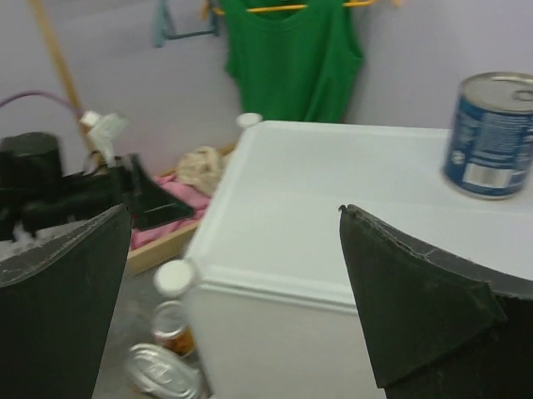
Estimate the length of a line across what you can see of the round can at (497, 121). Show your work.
True span ≈ 13.5 cm
Opposite edges: (481, 198), (508, 73)
Apparent span = √((508 − 481)² + (198 − 73)²) = 128 px
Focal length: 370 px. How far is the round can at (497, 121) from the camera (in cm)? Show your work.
Depth = focal length × true span ÷ apparent span = 370 × 13.5 ÷ 128 = 39.0 cm
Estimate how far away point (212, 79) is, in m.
0.882
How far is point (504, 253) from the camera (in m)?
0.336
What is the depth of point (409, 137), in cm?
49.6
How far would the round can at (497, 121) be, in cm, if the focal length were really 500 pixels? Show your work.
Depth = focal length × true span ÷ apparent span = 500 × 13.5 ÷ 128 = 52.7 cm
